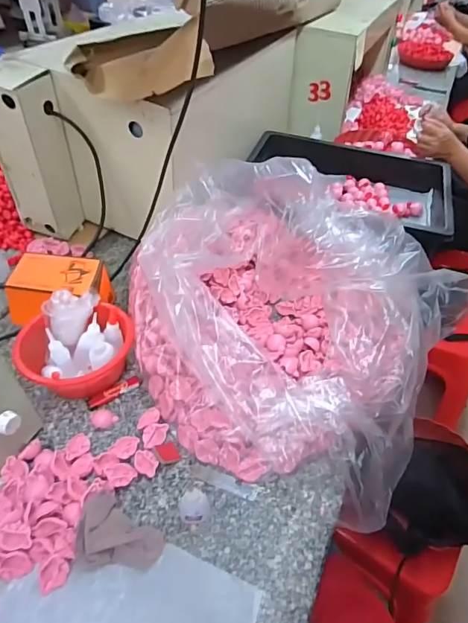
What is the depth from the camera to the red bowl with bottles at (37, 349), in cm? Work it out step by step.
Edges: (12, 349), (131, 349)
Physical span across the line of sight ≈ 16.9 cm
Span in pixels = 131 − 12 = 119 px
Focal length ≈ 430 px
Distance = focal length × physical span ÷ span in pixels = 430 × 16.9 ÷ 119 = 61.1 cm
